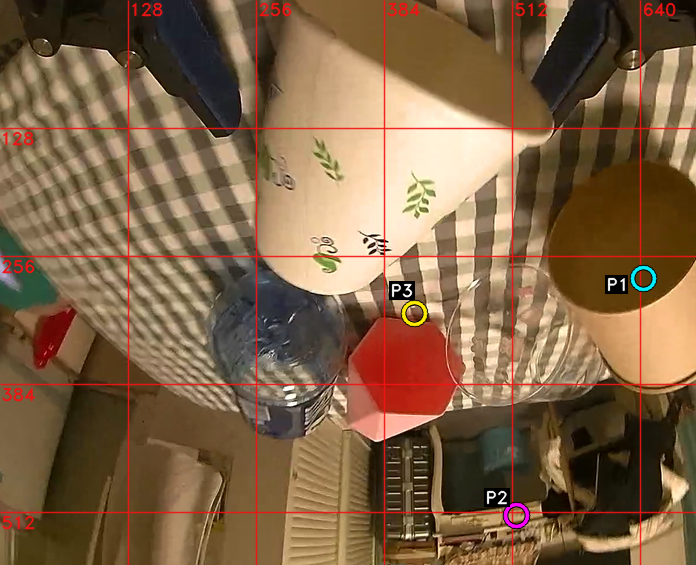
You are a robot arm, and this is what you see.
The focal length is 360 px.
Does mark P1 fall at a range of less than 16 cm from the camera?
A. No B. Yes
B
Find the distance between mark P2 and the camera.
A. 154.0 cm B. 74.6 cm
A
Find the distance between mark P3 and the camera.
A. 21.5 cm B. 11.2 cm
A
